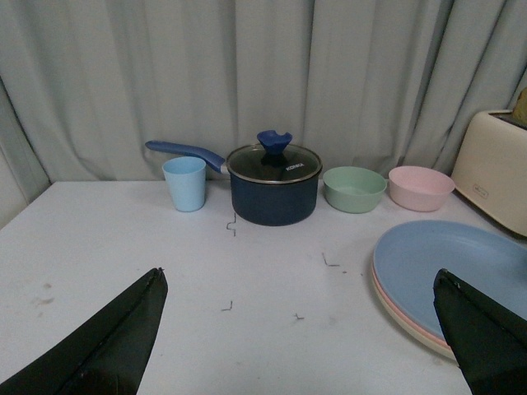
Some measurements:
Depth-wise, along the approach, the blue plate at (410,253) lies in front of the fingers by 308 millimeters.
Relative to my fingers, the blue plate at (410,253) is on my right.
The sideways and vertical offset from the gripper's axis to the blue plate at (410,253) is 211 millimeters right and 241 millimeters down.
